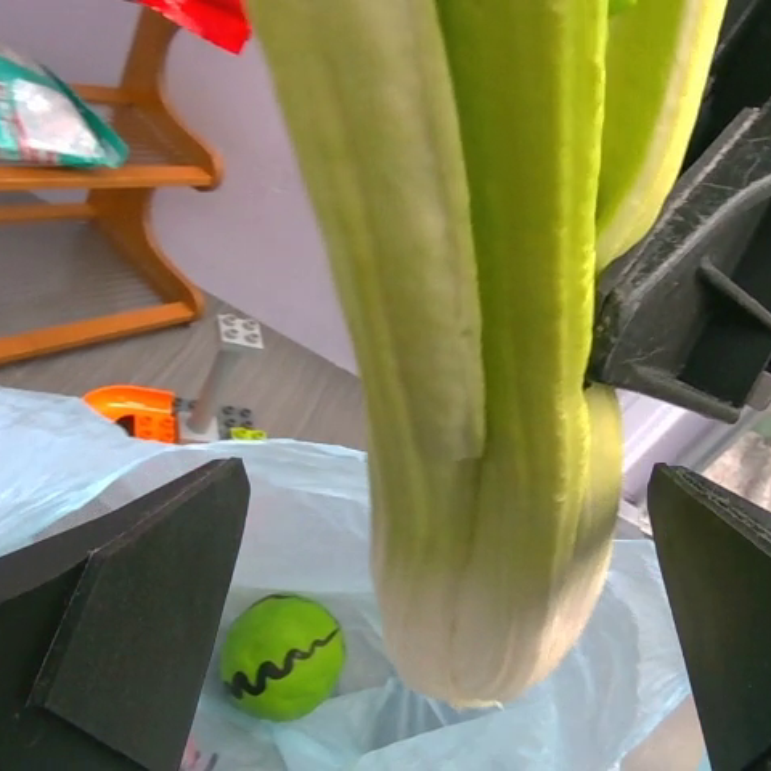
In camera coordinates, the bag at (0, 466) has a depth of 20.3 centimeters.
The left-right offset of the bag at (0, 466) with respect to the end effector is 13.2 centimeters to the left.
